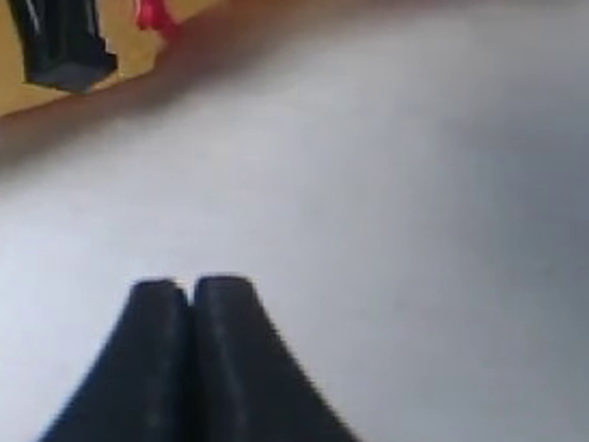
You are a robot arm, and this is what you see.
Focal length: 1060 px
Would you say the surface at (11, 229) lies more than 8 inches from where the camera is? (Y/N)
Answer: Y
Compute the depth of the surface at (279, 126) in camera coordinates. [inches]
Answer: 17.0
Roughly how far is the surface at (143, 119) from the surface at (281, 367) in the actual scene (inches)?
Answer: 14.4
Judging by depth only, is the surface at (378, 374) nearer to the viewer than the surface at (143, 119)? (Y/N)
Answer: Y
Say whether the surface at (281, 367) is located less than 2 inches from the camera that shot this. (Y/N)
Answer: N
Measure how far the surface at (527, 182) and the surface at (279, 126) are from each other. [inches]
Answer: 3.9
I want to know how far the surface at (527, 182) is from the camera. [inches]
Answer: 15.3
